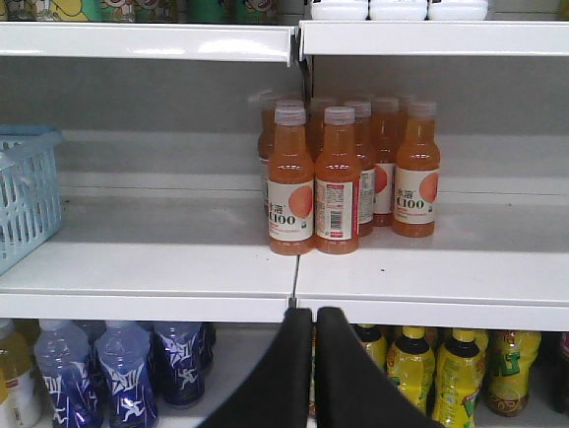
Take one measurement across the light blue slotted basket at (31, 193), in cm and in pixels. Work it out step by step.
True span ≈ 18.6 cm
Endpoints: (31, 126), (31, 250)
Span in pixels = 250 - 126 = 124 px
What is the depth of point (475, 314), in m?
0.565
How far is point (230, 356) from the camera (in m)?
0.935
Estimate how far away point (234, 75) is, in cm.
82.0
